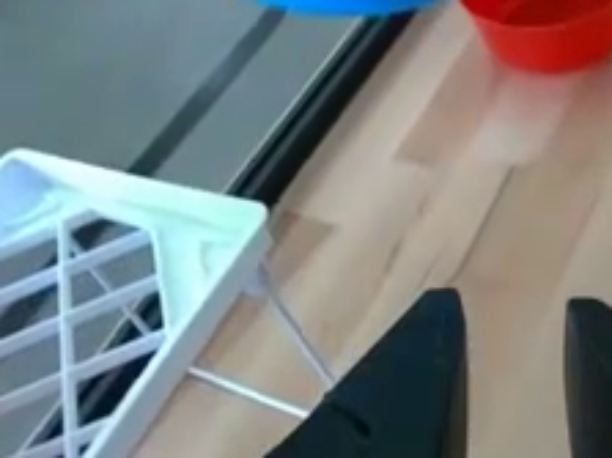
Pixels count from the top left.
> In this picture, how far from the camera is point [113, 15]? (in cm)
That's 259.7cm.
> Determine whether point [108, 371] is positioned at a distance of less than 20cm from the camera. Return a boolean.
false
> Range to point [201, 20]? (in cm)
242.9cm or so.
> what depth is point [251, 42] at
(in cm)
I'd say 227.8cm.
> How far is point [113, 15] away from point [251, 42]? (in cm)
I get 53.1cm.
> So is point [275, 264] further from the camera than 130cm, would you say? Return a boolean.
false
